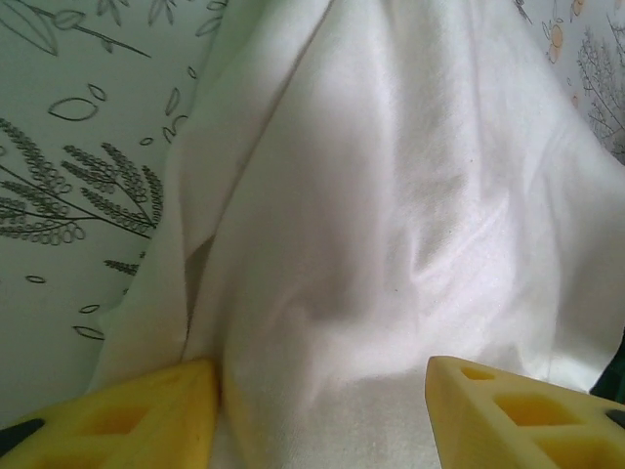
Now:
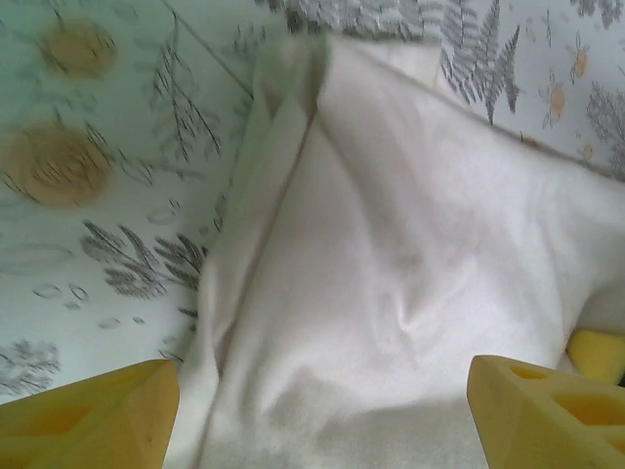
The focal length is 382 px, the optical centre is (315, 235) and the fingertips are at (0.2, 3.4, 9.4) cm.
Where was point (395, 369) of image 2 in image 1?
[397, 328]
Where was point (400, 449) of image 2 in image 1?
[399, 428]
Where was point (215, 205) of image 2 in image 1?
[165, 105]
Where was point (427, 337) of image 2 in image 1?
[435, 292]
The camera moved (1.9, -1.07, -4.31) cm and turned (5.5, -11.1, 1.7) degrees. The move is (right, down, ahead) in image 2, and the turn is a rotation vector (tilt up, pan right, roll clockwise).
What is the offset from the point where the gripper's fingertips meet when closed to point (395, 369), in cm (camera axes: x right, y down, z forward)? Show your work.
Same point in image 1: (397, 328)
Lens distortion: small
Without the rotation = (397, 328) rotated by (-5.5, 11.1, -1.7) degrees = (486, 372)
Parallax in x = 486 - 395 = 91 px
Pixels from centre = 486 - 315 = 171 px
Depth = (focal length * move right - pixels from centre * move ahead) / parallax = (382 * 1.9 - 171 * (-4.31)) / 91 = (725.8 - (-737.01)) / 91 = 1462.81 / 91 = 16.1 cm
Right of the camera = (x - centre x) * depth / focal length = (395 - 315) * 16.1 / 382 = 3.4 cm
Down from the camera = (y - centre y) * depth / focal length = (369 - 235) * 16.1 / 382 = 5.6 cm
From the fingertips = (right, down, depth) - fingertips = (3.4, 5.6, 16.1) - (0.2, 3.4, 9.4) = (3.2, 2.2, 6.7) cm
Would closing now pinch that exact spot? no
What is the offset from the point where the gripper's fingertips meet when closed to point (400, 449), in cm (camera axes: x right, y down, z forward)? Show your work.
Same point in image 1: (399, 428)
Lens distortion: small
Without the rotation = (399, 428) rotated by (-5.5, 11.1, -1.7) degrees = (496, 488)
Parallax in x = 496 - 400 = 96 px
Pixels from centre = 496 - 315 = 181 px
Depth = (focal length * move right - pixels from centre * move ahead) / parallax = (382 * 1.9 - 181 * (-4.31)) / 96 = (725.8 - (-780.11)) / 96 = 1505.91 / 96 = 15.7 cm
Right of the camera = (x - centre x) * depth / focal length = (400 - 315) * 15.7 / 382 = 3.5 cm
Down from the camera = (y - centre y) * depth / focal length = (449 - 235) * 15.7 / 382 = 8.8 cm
From the fingertips = (right, down, depth) - fingertips = (3.5, 8.8, 15.7) - (0.2, 3.4, 9.4) = (3.3, 5.4, 6.3) cm
Would closing now pinch that exact spot? no
